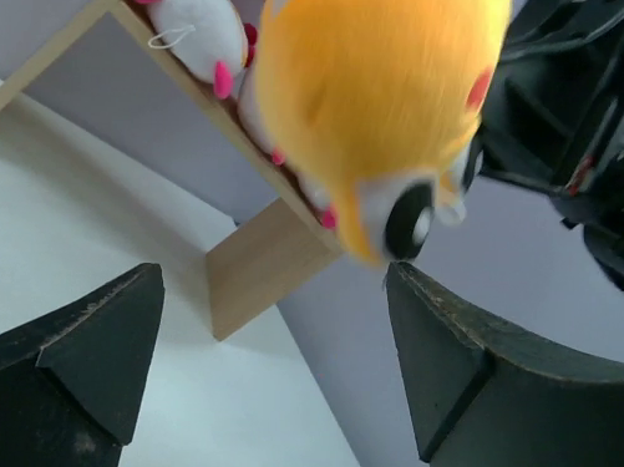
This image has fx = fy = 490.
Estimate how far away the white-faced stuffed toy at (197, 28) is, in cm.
46.5
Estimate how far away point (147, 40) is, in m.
0.451
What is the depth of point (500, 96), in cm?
20.7
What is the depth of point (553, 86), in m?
0.224
